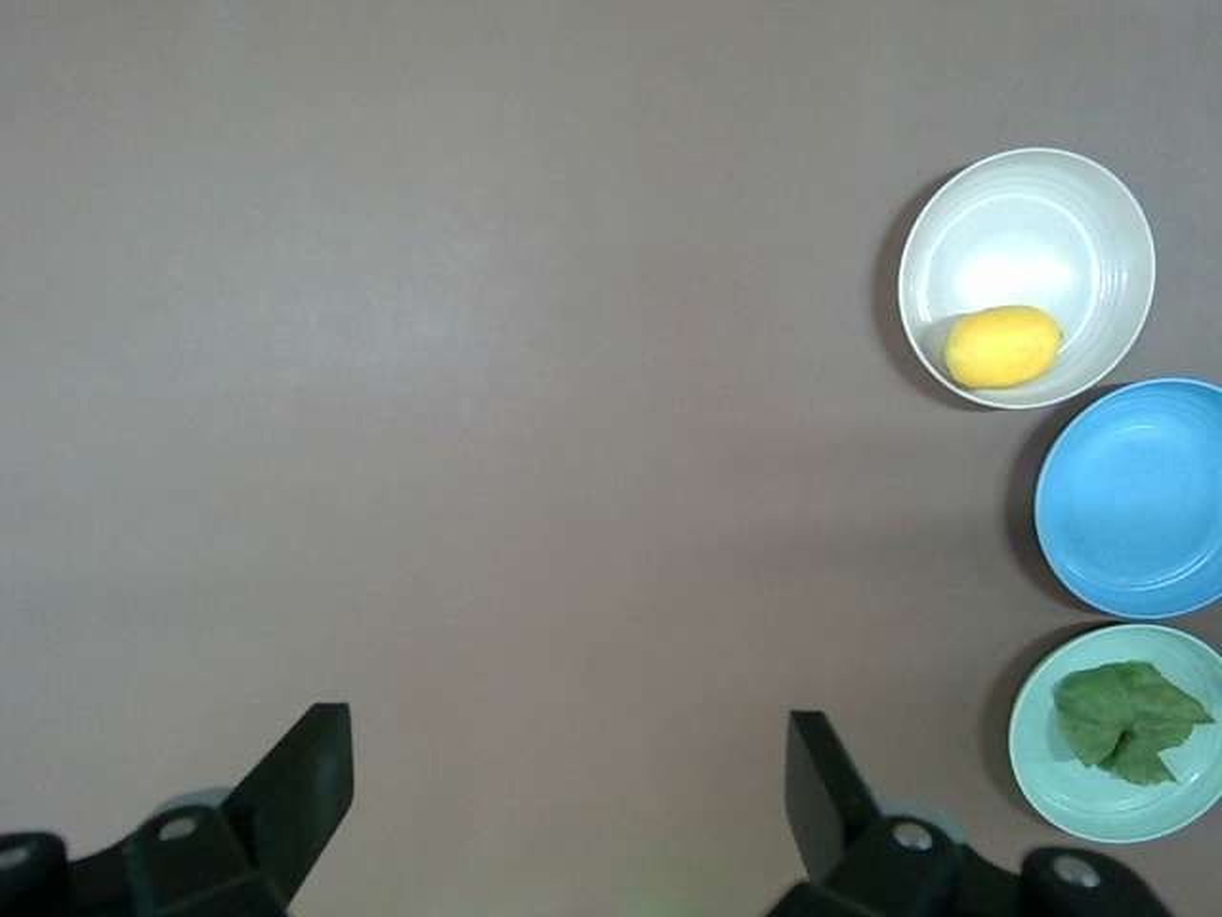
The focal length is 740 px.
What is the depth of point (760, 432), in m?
0.616
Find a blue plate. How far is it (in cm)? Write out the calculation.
Position in the image: (1131, 476)
Edges: (1128, 386), (1128, 616)
Size in the image = 616 − 386 = 230 px
Physical size ≈ 19.0 cm
Depth = focal length × physical size ÷ size in the image = 740 × 19.0 ÷ 230 = 61.1 cm
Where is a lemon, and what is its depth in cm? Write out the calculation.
Position in the image: (1003, 344)
Edges: (946, 346), (1058, 346)
Size in the image = 1058 − 946 = 112 px
Physical size ≈ 7.9 cm
Depth = focal length × physical size ÷ size in the image = 740 × 7.9 ÷ 112 = 52.2 cm
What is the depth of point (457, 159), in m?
0.589
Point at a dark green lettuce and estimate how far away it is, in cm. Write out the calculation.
Position in the image: (1121, 715)
Edges: (1062, 678), (1170, 747)
Size in the image = √((1170 − 1062)² + (747 − 678)²) = 128 px
Physical size ≈ 10.2 cm
Depth = focal length × physical size ÷ size in the image = 740 × 10.2 ÷ 128 = 59.0 cm
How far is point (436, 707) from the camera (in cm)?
65.8
